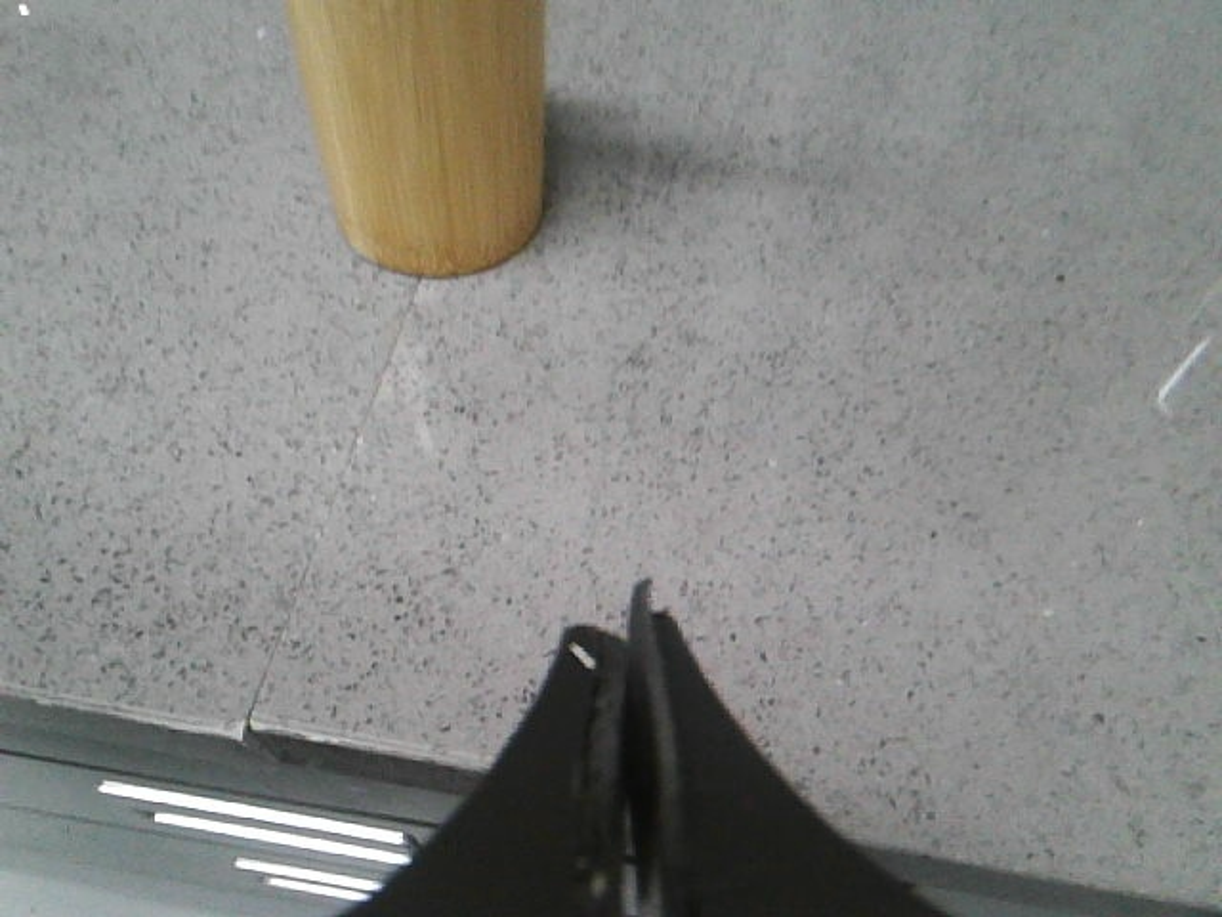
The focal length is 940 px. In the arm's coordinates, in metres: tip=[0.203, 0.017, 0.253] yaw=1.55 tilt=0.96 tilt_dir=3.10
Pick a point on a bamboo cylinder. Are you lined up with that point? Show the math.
Bamboo cylinder: at (422, 86)
Spot straight below the gripper: (612, 896)
Gap right in the image ~ -0.054 m
Gap up in the image ~ 0.203 m
Image right, in the arm's axes = (cos(yaw), sin(yaw)) = (cos(1.55), sin(1.55)) = (0.021, 1.000)
Image up, in the arm's axes = (-sin(yaw), cos(yaw)) = (-1.000, 0.021)
Move = gap right * image right + gap up * image up = -0.054 * (0.021, 1.000) + 0.203 * (-1.000, 0.021) = (-0.204, -0.050) m
Goal = tip + move = (0.203, 0.017) + (-0.204, -0.050) = (-0.001, -0.033) m
Length of the move = sqrt((-0.204)**2 + (-0.050)**2) = 0.210 m
Lined up (within 0.02 m)? 0.210 >= 0.02, so no
